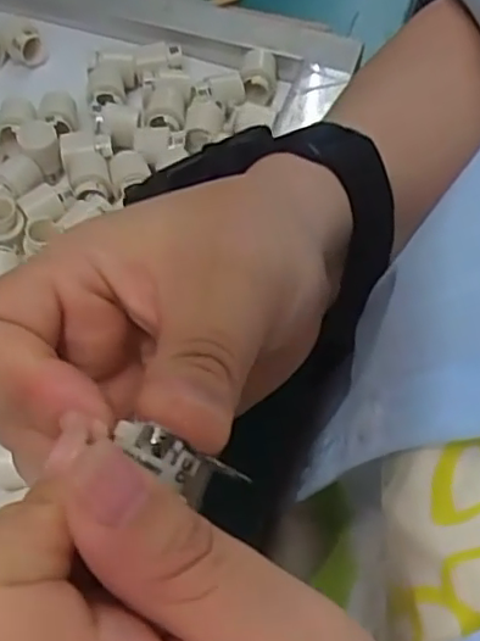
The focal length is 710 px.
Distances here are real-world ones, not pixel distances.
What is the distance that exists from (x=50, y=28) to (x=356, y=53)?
7.23 inches

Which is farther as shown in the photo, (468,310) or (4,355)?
(468,310)

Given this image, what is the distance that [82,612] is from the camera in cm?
11.4

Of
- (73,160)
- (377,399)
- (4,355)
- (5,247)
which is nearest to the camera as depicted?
(4,355)

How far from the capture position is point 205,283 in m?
0.167

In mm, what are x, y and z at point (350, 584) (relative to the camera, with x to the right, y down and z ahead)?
(38, 92, 242)

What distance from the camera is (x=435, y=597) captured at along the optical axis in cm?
15.9

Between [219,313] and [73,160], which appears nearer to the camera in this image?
[219,313]

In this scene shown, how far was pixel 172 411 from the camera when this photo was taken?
138mm

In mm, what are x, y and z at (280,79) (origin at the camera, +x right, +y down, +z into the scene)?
(23, -138, 426)

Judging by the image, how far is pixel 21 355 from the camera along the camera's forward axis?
0.151 meters

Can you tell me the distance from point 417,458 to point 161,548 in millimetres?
87

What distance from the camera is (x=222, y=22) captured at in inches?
16.96

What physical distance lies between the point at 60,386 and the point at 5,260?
196 mm

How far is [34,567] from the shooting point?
114 millimetres

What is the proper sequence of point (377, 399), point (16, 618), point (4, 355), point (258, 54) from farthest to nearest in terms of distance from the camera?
point (258, 54)
point (377, 399)
point (4, 355)
point (16, 618)

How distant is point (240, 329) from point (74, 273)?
43mm

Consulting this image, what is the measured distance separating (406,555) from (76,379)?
94mm

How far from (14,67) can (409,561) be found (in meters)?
0.369

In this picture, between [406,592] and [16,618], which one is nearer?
[16,618]

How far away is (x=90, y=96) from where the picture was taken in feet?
1.276

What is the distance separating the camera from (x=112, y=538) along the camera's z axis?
12.0cm

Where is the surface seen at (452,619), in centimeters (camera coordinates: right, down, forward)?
(4.6, 6.5, 15.1)
